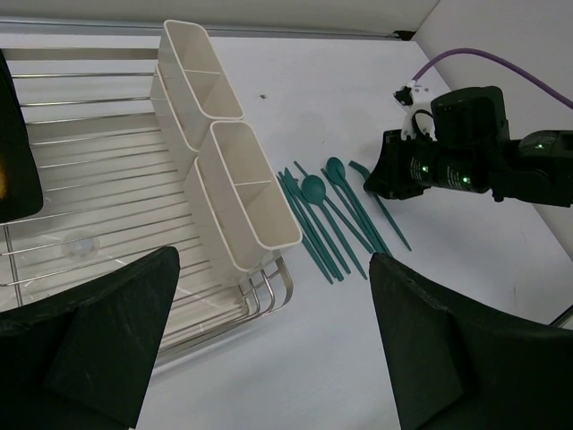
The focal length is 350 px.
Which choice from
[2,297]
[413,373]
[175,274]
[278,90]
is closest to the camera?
[413,373]

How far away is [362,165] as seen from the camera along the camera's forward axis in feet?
2.033

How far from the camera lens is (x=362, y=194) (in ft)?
1.930

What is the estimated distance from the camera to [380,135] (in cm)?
67.5

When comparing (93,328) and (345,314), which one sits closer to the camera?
(93,328)

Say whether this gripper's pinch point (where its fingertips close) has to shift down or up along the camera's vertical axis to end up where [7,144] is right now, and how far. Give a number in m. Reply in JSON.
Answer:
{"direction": "up", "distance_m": 0.077}

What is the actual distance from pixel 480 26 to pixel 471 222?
1.526 feet

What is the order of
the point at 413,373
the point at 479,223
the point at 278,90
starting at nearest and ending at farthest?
the point at 413,373 < the point at 278,90 < the point at 479,223

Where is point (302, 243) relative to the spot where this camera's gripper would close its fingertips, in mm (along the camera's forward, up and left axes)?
(353, -19, -28)

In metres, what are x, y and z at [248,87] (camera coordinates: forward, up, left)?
(0.602, 0.224, 0.065)

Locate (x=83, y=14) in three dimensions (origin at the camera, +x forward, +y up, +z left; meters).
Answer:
(0.551, 0.322, 0.322)

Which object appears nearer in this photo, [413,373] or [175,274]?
[413,373]

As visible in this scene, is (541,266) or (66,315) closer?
(66,315)

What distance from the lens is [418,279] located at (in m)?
0.107

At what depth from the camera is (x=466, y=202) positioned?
68.2 cm

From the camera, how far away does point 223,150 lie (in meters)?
0.346

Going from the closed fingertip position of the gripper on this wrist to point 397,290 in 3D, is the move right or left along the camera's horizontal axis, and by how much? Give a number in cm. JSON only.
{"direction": "right", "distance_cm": 4.1}

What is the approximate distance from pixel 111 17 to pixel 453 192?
684 millimetres

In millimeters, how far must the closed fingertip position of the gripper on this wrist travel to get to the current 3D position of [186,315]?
267

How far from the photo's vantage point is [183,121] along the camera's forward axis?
1.111 feet

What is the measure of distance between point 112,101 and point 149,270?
456 millimetres

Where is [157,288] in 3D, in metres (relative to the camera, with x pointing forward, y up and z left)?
(0.127, -0.026, 0.047)

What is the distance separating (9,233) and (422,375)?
409 millimetres

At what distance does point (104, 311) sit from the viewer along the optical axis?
0.091 m

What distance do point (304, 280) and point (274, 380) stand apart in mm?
131

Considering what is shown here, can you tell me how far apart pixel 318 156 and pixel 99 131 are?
1.066 ft

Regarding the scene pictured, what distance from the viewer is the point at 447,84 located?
0.866m
